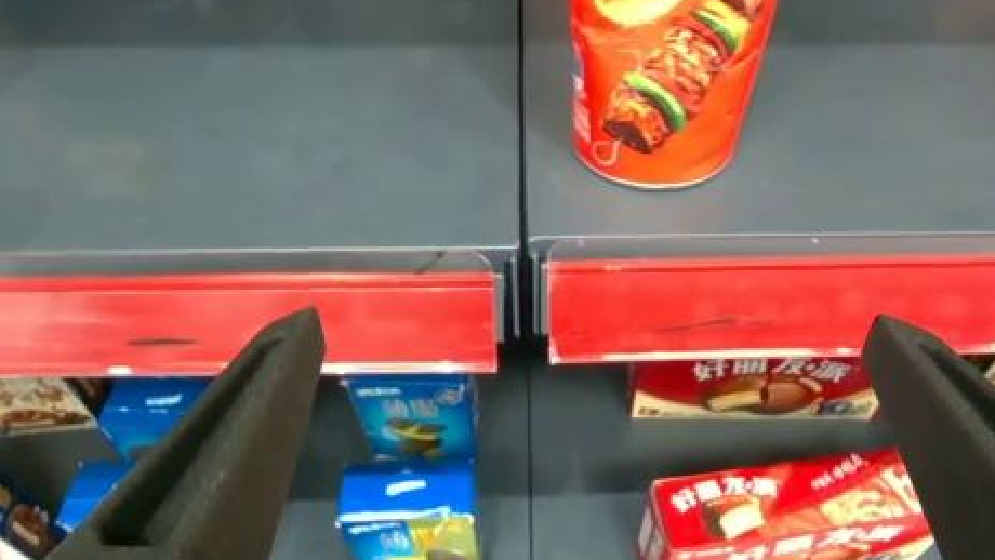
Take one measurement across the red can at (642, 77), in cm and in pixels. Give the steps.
Physical size ≈ 7.2 cm
Opposite edges: (578, 77), (755, 77)
Apparent size = 755 − 578 = 177 px
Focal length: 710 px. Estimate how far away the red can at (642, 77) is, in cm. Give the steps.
Depth = focal length × physical size / apparent size = 710 × 7.2 / 177 = 28.9 cm
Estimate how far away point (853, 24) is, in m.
0.36
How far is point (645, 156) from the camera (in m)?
0.29
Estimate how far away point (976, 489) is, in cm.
9.4
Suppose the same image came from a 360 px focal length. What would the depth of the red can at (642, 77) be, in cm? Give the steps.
Depth = focal length × physical size / apparent size = 360 × 7.2 / 177 = 14.6 cm
